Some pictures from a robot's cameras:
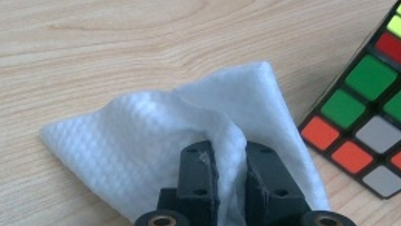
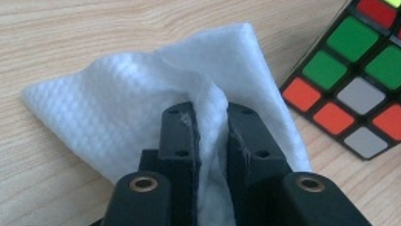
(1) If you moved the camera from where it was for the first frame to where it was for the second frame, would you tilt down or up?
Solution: down
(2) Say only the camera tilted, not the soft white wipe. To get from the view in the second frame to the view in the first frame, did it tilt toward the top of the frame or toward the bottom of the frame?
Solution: toward the top of the frame
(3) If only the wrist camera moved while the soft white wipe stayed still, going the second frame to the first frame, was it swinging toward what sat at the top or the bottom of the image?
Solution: the top
